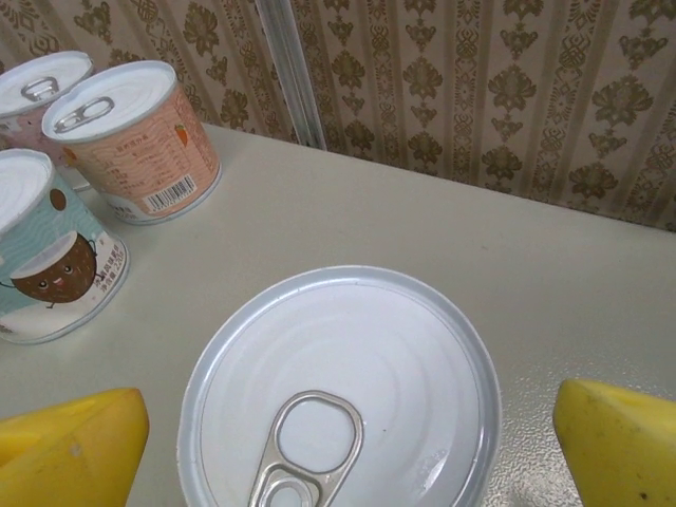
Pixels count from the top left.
Prompt: Which vertical edge of the frame is the closest one to the teal-labelled tin located at [64, 266], left or right?
Response: Left.

Prompt: Suppose the right side of the image were blacked out. Would the part of the teal-labelled tin located at [64, 266] be hidden?
Response: No.

